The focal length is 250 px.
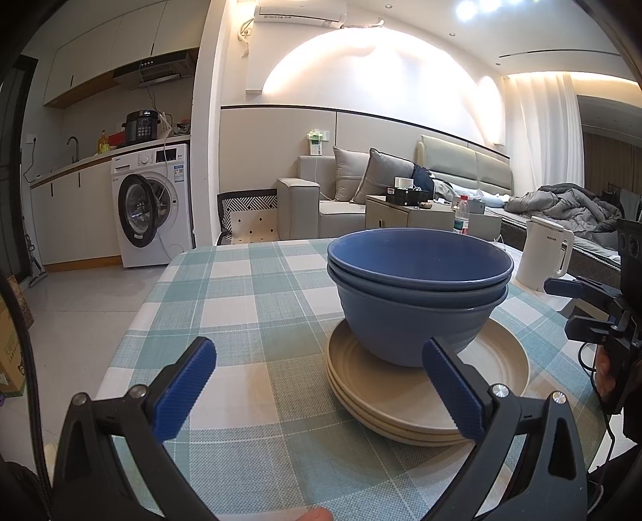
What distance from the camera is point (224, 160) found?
1.871 metres

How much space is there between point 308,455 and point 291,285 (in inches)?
10.81

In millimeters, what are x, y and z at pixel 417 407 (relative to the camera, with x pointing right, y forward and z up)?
(78, 159, -112)

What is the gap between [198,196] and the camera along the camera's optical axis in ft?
4.774

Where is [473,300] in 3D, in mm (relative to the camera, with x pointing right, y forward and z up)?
(96, 131, -22)

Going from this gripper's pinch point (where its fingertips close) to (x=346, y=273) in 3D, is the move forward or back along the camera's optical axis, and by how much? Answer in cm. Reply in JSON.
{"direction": "forward", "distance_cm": 3.8}

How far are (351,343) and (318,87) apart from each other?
7.619ft

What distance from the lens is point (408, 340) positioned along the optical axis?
161 millimetres

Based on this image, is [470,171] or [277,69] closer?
[277,69]

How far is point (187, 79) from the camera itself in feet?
4.787

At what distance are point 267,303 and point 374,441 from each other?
23.7cm

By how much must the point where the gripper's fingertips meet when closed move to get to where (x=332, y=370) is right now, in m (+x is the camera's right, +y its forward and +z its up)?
(0.011, 0.044, -0.044)

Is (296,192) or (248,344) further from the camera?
(296,192)

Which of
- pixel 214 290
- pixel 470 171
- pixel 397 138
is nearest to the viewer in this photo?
pixel 214 290

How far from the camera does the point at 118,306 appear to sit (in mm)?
1015

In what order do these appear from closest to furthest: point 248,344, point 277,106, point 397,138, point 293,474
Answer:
1. point 293,474
2. point 248,344
3. point 277,106
4. point 397,138

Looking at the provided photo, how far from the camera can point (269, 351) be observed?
0.248 m

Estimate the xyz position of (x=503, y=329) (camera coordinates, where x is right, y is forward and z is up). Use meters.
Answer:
(0.198, 0.203, -0.068)

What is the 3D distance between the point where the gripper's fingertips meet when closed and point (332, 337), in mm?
96

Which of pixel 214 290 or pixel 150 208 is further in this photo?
pixel 150 208

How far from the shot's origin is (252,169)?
196.5 centimetres

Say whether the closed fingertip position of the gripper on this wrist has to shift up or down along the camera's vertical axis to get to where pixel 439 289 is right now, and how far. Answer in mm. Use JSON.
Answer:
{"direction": "up", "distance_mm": 21}

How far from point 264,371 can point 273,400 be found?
3.8cm

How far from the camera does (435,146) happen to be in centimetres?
216.8

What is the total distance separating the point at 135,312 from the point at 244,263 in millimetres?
970

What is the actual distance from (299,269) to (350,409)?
12.58 inches

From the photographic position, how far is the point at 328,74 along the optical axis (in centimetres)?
177.7
